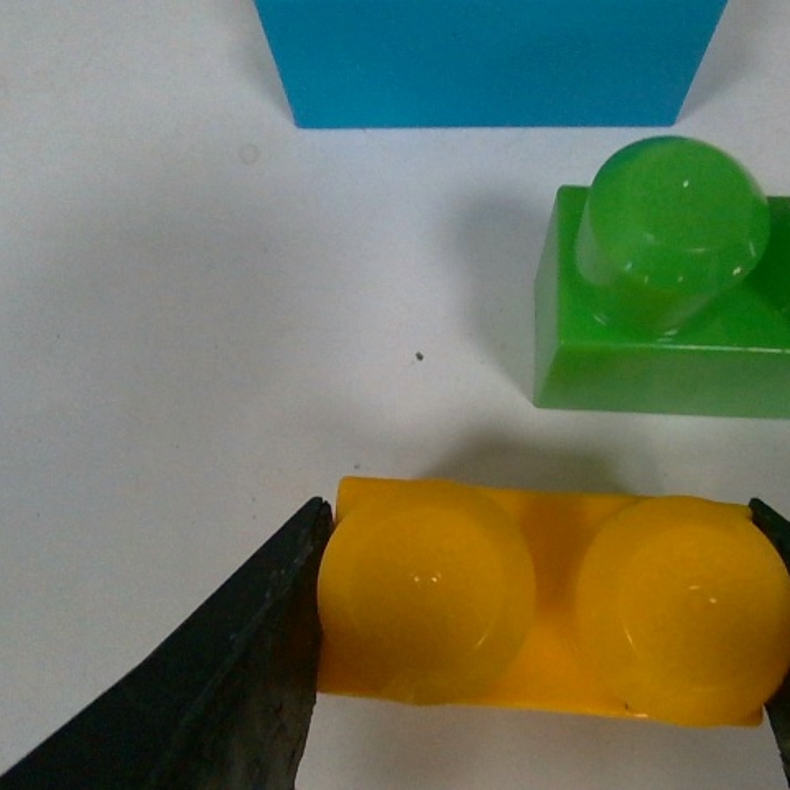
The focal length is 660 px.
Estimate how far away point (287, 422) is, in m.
0.139
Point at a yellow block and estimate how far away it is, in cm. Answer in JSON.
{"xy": [601, 604], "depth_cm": 7.8}
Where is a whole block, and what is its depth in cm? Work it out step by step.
Pixel: (359, 61)
Opposite edges: (277, 64), (698, 64)
Size in pixels = 698 - 277 = 421 px
Actual size ≈ 9.2 cm
Distance = focal length × actual size / size in pixels = 660 × 9.2 / 421 = 14.4 cm
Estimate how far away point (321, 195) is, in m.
0.158
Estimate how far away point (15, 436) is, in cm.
13.7
